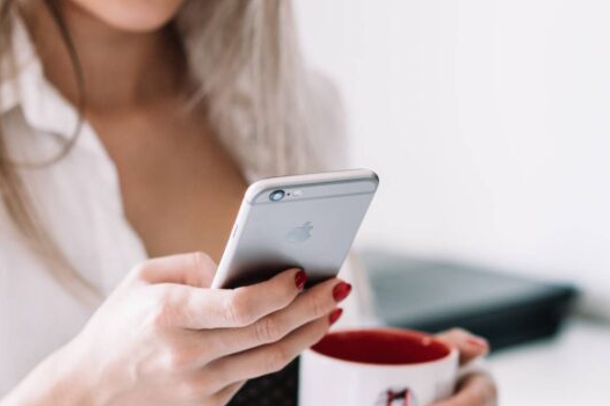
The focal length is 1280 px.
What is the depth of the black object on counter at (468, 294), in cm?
136.1
